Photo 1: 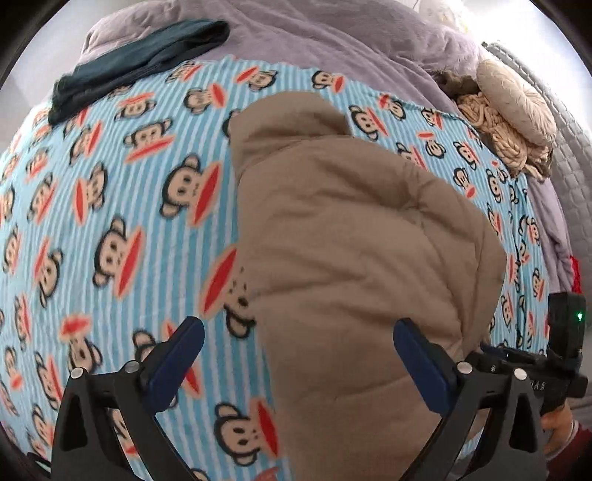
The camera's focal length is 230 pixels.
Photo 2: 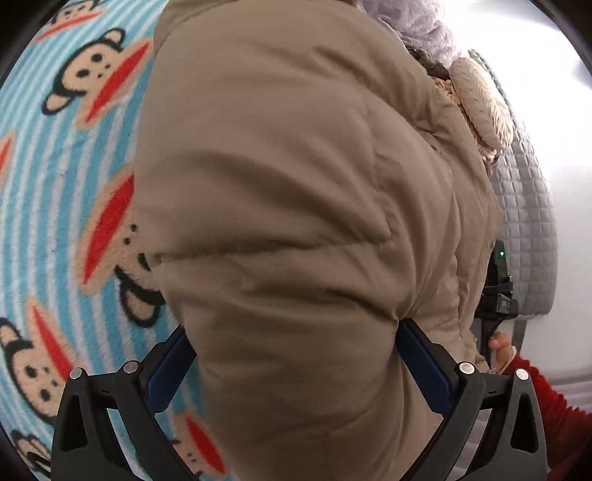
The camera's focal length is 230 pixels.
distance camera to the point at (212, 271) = 70 millimeters
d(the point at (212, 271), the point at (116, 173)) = 90 millimeters
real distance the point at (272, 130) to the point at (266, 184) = 18 millimeters
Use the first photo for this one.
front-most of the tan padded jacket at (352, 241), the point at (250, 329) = the tan padded jacket at (352, 241)
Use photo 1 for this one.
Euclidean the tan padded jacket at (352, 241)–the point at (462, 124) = 599 millimeters
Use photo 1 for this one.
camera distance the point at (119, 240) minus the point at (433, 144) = -188 millimeters
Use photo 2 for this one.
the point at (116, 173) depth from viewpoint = 91 millimeters
